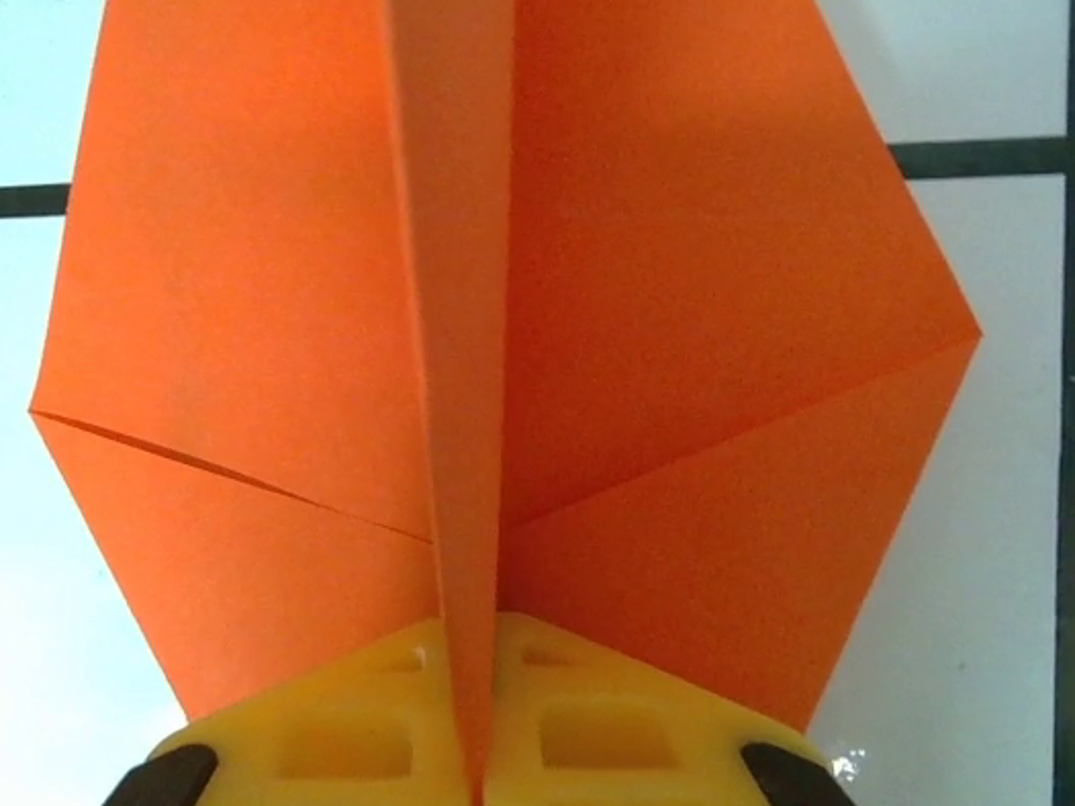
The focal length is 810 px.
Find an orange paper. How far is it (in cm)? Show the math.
Location: (379, 334)
Endpoints: (52, 319), (971, 319)
Apparent size = 971 - 52 = 919 px
Actual size: about 10.5 cm
Distance from the camera = focal length * actual size / apparent size = 810 * 10.5 / 919 = 9.3 cm
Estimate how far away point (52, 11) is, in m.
0.099
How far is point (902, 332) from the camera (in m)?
0.084
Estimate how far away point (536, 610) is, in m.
0.092
